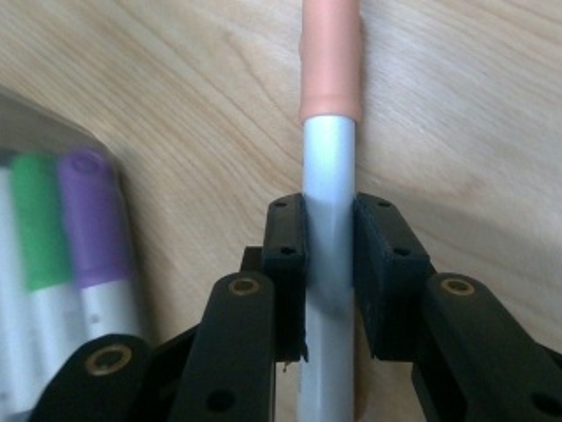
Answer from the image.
(1) Along the viewing direction, how far away is the spot at (283, 292) (m)? A rough figure will do.
Solution: 0.08
(2) Which one is more distant from the lens: the spot at (329, 34) or the spot at (169, 43)?
Solution: spot at (169, 43)
(3) Along the viewing direction, how far away is the spot at (67, 25) (m)? A rough figure will do.
Solution: 0.16
